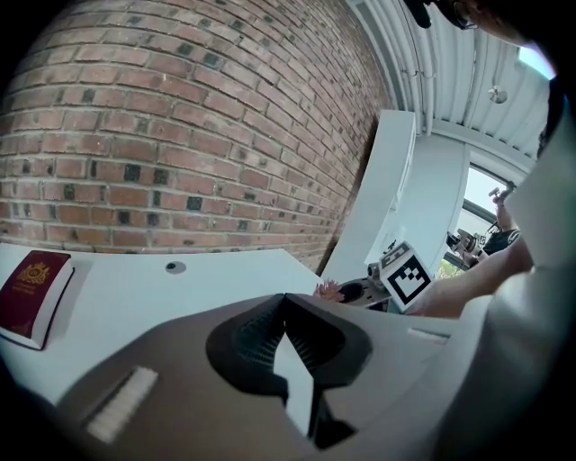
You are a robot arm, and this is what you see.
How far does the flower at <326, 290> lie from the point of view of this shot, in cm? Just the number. 22.7
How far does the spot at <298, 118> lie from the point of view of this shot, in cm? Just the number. 43.6
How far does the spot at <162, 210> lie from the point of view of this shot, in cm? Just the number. 29.3
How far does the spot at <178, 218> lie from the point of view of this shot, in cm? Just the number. 33.1
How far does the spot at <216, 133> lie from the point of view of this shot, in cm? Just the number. 30.4
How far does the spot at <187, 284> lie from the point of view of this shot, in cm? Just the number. 28.4
